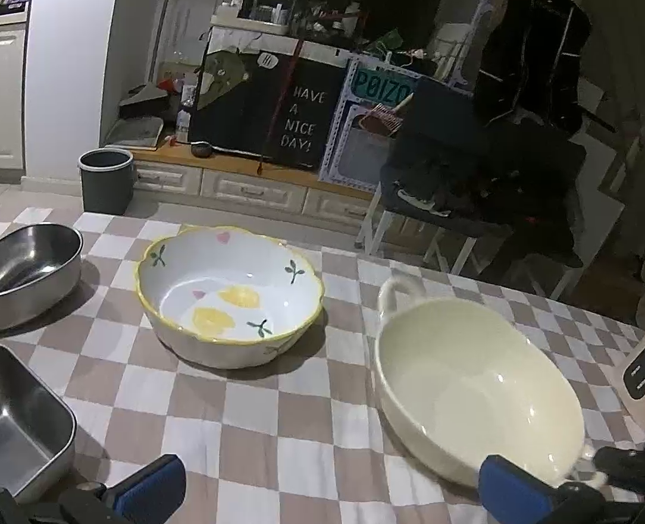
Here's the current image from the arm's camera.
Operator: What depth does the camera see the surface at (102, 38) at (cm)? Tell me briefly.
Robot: Around 150 centimetres.
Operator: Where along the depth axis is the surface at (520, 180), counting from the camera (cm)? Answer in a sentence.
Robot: I'd estimate 171 centimetres.
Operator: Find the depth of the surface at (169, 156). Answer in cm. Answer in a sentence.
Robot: Its depth is about 182 centimetres.
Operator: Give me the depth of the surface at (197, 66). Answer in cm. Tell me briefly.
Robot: About 195 centimetres.
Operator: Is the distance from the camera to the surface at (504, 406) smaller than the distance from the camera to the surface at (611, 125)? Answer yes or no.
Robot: Yes.
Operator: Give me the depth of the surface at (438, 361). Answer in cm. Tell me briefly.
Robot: Roughly 34 centimetres from the viewpoint.
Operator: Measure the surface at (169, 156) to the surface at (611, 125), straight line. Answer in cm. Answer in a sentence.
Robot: That's roughly 200 centimetres.
